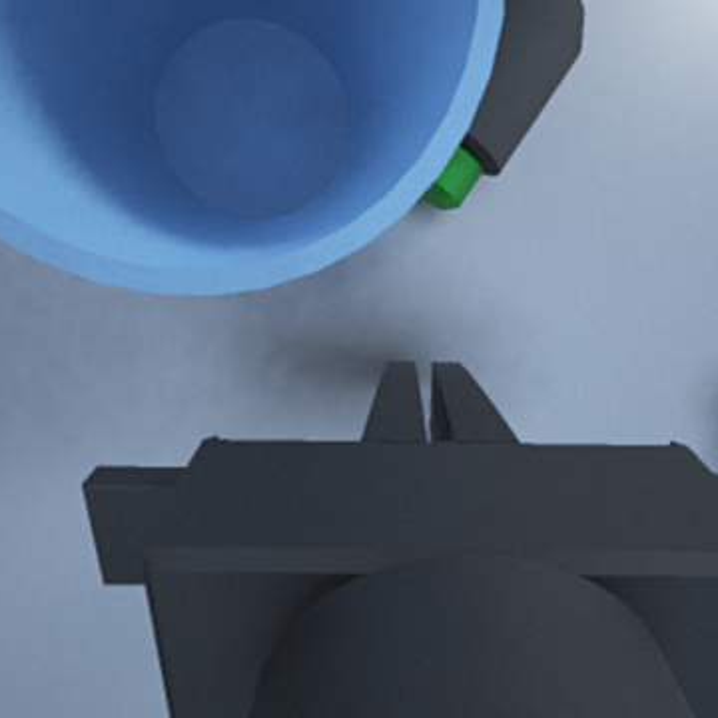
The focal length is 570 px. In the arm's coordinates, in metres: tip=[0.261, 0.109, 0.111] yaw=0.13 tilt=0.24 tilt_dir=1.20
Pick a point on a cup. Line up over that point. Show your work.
Cup: at (170, 122)
Where the gripper would land: (410, 379)
Offset right in the picture ≈ -0.058 m
Offset up in the picture ≈ 0.062 m
Picture right, in the arm's axes = (cos(yaw), sin(yaw)) = (cos(0.13), sin(0.13)) = (0.992, 0.130)
Picture up, in the arm's axes = (-sin(yaw), cos(yaw)) = (-0.130, 0.992)
Move = offset right × picture right + offset up × picture up = -0.058 × (0.992, 0.130) + 0.062 × (-0.130, 0.992) = (-0.066, 0.054) m
Goal = tip + move = (0.261, 0.109) + (-0.066, 0.054) = (0.195, 0.163) m
Distance to move = √((-0.066)² + 0.054²) = 0.085 m
Lined up before moving (within 0.02 m)? 0.085 ≥ 0.02, so no
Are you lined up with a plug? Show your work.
Plug: at (513, 92)
Where the gripper would land: (410, 379)
Offset right in the picture ≈ 0.018 m
Offset up in the picture ≈ 0.068 m
Picture right, in the arm's axes = (cos(yaw), sin(yaw)) = (cos(0.13), sin(0.13)) = (0.992, 0.130)
Picture up, in the arm's axes = (-sin(yaw), cos(yaw)) = (-0.130, 0.992)
Move = offset right × picture right + offset up × picture up = 0.018 × (0.992, 0.130) + 0.068 × (-0.130, 0.992) = (0.009, 0.070) m
Goal = tip + move = (0.261, 0.109) + (0.009, 0.070) = (0.270, 0.179) m
Distance to move = √(0.009² + 0.070²) = 0.071 m
Lined up (within 0.02 m)? 0.071 ≥ 0.02, so no
